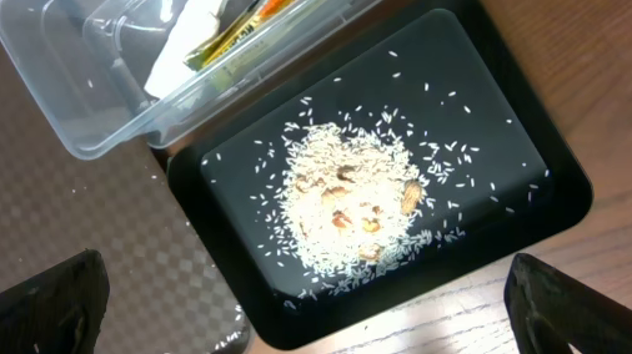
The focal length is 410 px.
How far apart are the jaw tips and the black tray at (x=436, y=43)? 25.9 centimeters
